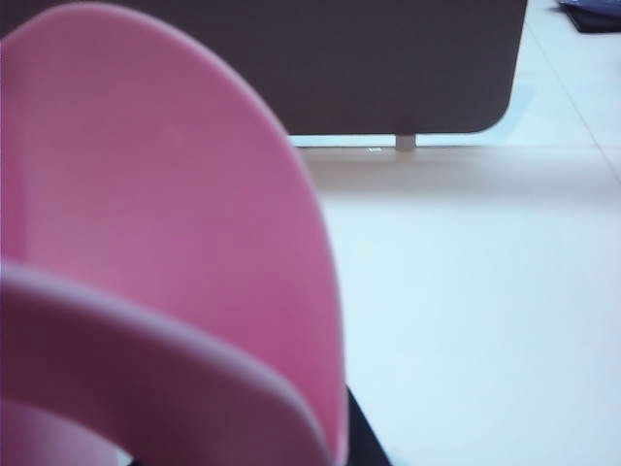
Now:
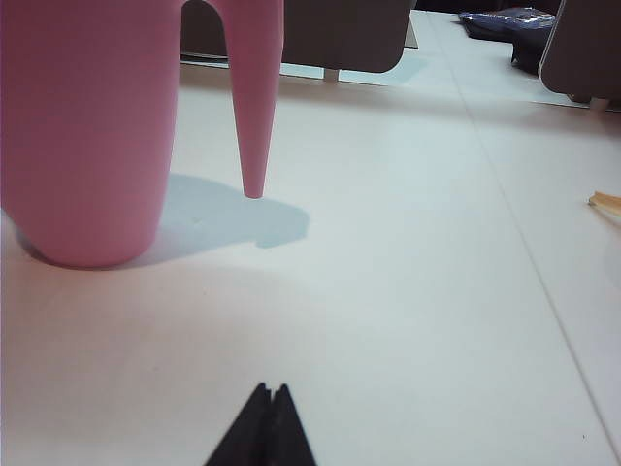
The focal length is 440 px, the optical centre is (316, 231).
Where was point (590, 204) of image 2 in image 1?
out of view
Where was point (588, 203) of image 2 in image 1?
out of view
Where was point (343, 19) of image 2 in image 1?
[421, 74]
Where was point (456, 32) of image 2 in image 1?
[559, 27]
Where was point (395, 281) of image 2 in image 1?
out of view
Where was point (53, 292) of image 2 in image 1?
out of view
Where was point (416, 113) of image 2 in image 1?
[543, 199]
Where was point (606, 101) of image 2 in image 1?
out of view
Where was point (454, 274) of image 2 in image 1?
out of view
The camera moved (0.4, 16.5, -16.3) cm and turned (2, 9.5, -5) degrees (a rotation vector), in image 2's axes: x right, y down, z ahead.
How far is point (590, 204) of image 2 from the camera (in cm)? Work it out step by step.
Same point in image 1: out of view, so can't triangulate
Depth by eye ≈ 44.0 cm
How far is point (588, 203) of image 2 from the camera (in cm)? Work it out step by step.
Same point in image 1: out of view, so can't triangulate
Depth by eye ≈ 44.1 cm
